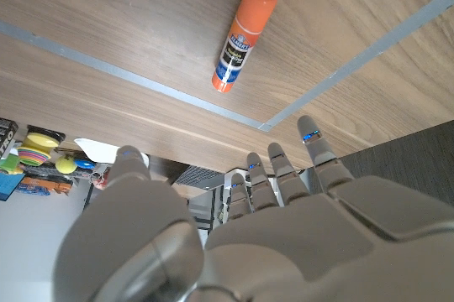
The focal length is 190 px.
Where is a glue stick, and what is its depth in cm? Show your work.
Pixel: (243, 44)
Edge pixels: (228, 36), (252, 48)
Size in pixels = sqrt((252 - 228)**2 + (48 - 36)**2) = 27 px
Physical size ~ 2.6 cm
Distance = focal length * physical size / size in pixels = 190 * 2.6 / 27 = 18.3 cm
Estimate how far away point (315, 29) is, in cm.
18.7
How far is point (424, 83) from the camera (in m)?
0.235
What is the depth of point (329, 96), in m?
0.267
